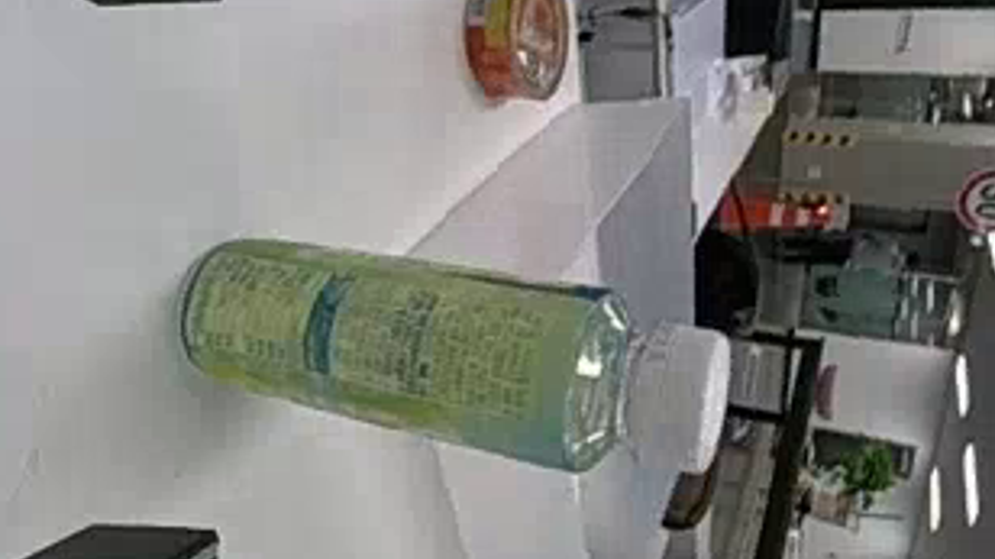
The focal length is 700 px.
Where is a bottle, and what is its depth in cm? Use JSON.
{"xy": [499, 363], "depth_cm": 19.0}
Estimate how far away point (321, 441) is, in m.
0.314
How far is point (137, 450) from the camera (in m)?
0.230
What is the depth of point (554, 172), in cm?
41.8
